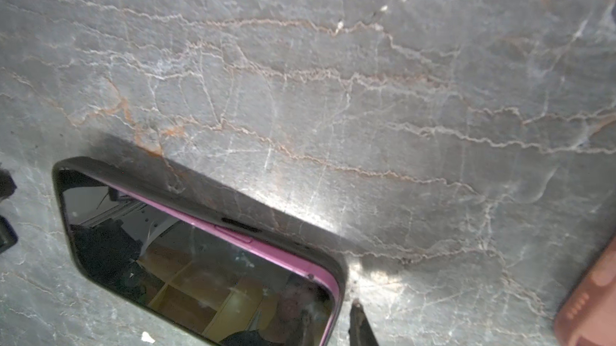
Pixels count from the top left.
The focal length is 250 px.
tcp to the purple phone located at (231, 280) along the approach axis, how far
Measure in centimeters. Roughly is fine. Still 3 cm.
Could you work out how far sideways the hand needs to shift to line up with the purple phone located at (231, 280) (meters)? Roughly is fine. 0.05 m to the left, approximately.
